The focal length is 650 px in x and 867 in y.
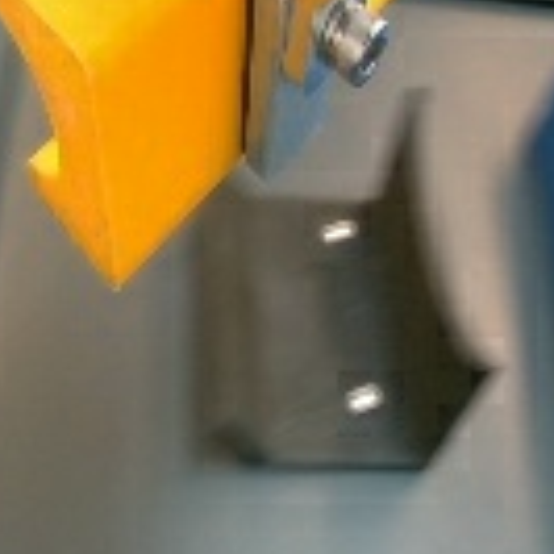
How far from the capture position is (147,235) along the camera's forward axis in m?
0.141

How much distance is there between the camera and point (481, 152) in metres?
0.431

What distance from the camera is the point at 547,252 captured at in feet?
1.323

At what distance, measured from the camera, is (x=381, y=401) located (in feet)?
1.080

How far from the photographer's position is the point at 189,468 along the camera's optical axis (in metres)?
0.302

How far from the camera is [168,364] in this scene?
0.323 meters

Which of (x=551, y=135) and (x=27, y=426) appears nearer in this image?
(x=27, y=426)

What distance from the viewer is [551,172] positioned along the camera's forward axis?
408 millimetres

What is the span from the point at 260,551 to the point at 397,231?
138 mm

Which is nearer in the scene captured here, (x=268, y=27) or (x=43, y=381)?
(x=268, y=27)

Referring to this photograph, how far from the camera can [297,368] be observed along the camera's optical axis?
0.328 meters

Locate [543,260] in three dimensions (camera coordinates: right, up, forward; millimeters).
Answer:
(154, 8, 401)

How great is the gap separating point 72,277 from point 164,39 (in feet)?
0.783

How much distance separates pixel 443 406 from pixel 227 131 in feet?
0.617

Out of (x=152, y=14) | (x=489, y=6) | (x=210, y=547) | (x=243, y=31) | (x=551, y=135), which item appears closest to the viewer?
(x=152, y=14)

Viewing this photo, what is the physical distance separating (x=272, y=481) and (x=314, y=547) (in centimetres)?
2.8

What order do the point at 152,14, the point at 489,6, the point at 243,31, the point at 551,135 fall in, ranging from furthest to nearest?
the point at 489,6 > the point at 551,135 > the point at 243,31 > the point at 152,14

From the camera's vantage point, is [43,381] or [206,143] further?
[43,381]

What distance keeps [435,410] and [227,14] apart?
0.707 feet

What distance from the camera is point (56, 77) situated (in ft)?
0.370

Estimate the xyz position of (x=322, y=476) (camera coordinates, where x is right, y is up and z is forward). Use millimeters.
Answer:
(20, -69, 314)

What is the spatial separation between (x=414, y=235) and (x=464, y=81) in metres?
0.172

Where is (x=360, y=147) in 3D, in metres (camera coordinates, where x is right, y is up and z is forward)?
(0.051, 0.061, 0.413)
